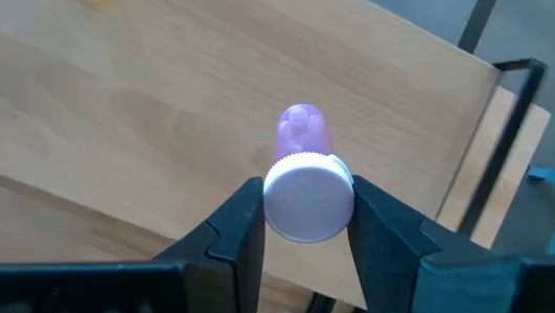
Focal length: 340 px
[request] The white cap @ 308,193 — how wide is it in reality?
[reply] About 24 millimetres, judging by the image.
